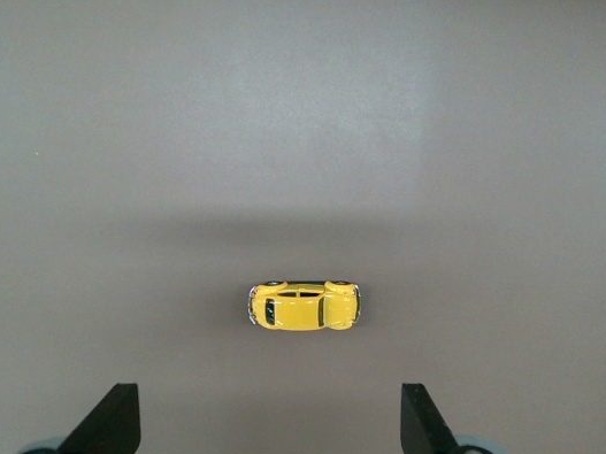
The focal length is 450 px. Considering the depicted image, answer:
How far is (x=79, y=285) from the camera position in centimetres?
45.9

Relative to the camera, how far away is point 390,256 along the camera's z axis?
0.459 meters

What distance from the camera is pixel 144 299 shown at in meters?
0.462

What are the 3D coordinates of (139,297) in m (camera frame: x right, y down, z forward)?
(-0.170, 0.073, 0.462)

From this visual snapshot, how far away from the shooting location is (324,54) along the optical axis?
0.429 metres

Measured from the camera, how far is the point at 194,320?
18.33 inches

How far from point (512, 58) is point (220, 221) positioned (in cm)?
32.9

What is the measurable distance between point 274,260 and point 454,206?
192mm

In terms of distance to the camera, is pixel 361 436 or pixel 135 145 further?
pixel 361 436

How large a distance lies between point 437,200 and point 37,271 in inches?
16.46

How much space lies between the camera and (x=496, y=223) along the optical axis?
45.5cm

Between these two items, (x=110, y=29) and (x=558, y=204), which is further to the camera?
(x=558, y=204)

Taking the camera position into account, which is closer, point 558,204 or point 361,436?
point 558,204

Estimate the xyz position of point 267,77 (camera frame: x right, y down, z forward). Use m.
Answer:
(-0.035, -0.145, 0.431)

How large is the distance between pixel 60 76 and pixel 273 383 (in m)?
0.378

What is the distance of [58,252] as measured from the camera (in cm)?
45.4

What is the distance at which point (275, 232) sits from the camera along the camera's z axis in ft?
1.491

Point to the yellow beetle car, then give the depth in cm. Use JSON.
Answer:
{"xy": [305, 306], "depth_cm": 43.0}
